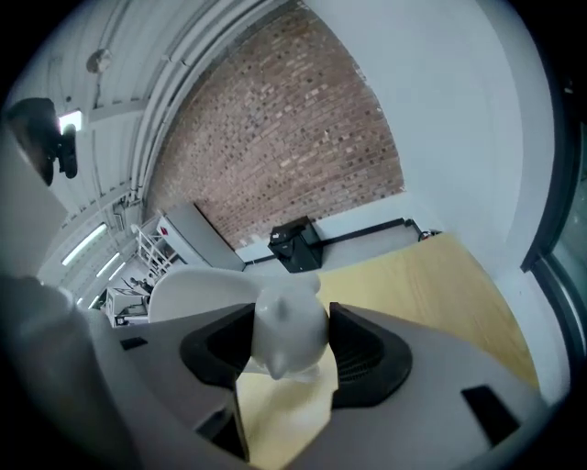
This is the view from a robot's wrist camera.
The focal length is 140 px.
If you measured from the camera, how much farther would the black bin at x=293, y=243 be than the knob at x=291, y=335?
About 128 cm
Give an estimate of the distance between the black bin at x=293, y=243 and the knob at x=291, y=335.
About 128 cm
I need to know: is the spot at x=375, y=175 over 60 cm from the camera? Return a boolean.
True
Could you figure out which of the spot at x=409, y=164 and the spot at x=282, y=224 is farther away?
The spot at x=282, y=224
Compute the norm of the vector from the spot at x=409, y=164 to the spot at x=375, y=175.
About 34 cm
Of the spot at x=400, y=260 and the spot at x=317, y=174, which is a longer way from the camera?
The spot at x=317, y=174
How far is the spot at x=378, y=195 from me, looking through this camera?
About 124 cm
How far away does the spot at x=378, y=185 sit from the point where this was shot?
About 119 cm
